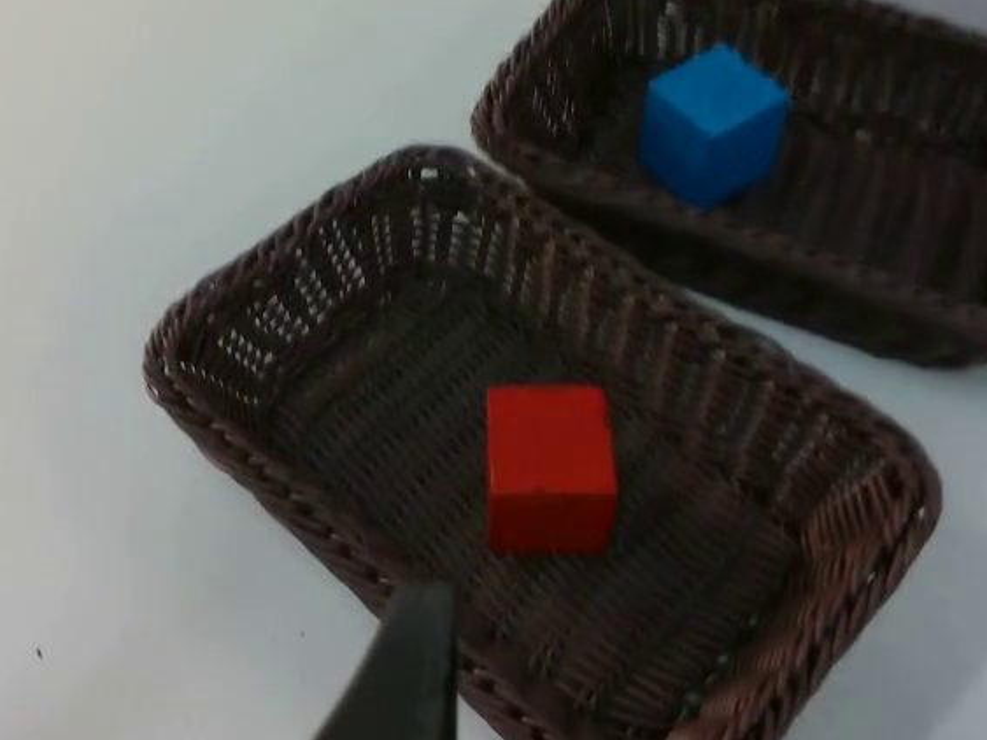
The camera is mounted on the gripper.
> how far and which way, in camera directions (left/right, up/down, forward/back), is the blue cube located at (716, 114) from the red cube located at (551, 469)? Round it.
Right by 4 in, up by 6 in, forward by 4 in.
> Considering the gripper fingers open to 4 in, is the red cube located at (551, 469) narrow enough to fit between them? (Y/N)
Y.
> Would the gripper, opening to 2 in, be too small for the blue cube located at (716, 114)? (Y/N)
Y.
